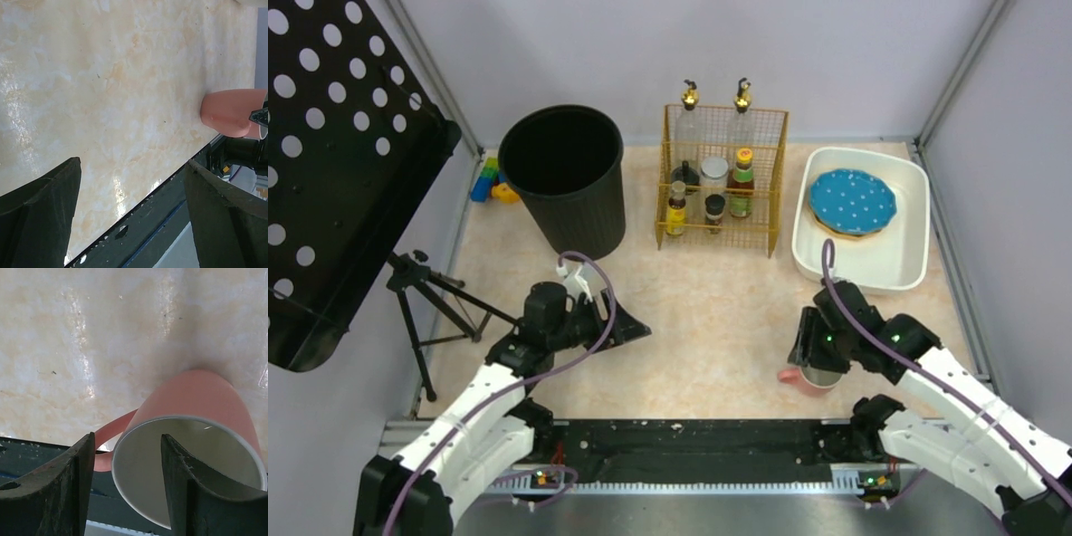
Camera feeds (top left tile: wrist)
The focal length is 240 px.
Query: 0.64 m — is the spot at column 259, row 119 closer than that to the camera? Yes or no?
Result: yes
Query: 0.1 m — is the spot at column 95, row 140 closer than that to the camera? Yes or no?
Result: no
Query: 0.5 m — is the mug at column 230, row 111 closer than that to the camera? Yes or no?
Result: yes
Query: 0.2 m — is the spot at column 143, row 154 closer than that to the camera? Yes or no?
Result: no
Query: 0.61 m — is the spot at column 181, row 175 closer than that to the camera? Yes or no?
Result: yes
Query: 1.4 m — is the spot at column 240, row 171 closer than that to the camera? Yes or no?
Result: yes
